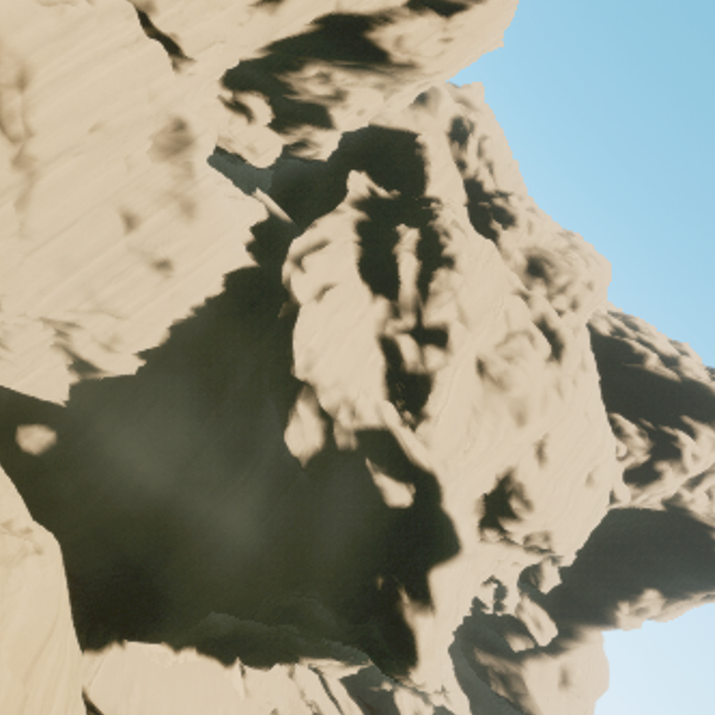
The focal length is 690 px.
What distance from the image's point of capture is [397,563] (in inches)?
1301

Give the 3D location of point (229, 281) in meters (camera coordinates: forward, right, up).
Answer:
(36.10, -6.91, 4.19)

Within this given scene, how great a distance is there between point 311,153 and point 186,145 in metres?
21.5

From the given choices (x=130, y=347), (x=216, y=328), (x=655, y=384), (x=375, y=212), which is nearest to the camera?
(x=130, y=347)

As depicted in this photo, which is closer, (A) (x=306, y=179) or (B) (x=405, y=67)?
(B) (x=405, y=67)

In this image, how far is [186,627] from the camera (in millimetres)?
36283

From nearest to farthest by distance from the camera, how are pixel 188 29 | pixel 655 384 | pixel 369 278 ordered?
pixel 188 29 → pixel 369 278 → pixel 655 384

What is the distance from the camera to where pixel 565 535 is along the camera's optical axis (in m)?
45.5

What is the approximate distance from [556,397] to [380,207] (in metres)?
17.0

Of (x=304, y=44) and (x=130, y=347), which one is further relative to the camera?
(x=304, y=44)

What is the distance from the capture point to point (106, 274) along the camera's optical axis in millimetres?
29985

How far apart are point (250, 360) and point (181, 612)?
12.3m

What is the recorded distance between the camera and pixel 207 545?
33.7m

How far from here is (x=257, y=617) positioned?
37.6 metres

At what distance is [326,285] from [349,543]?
1354 cm

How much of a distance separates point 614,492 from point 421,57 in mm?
34948

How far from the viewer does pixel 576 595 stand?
7553 cm

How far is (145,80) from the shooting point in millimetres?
26225

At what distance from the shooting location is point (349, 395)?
35210mm

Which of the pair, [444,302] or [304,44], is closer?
[304,44]

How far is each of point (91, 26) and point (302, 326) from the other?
1720cm

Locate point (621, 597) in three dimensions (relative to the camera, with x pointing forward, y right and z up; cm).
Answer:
(7404, 2474, -2215)

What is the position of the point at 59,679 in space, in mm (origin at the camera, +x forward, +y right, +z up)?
(12571, -5265, -5514)
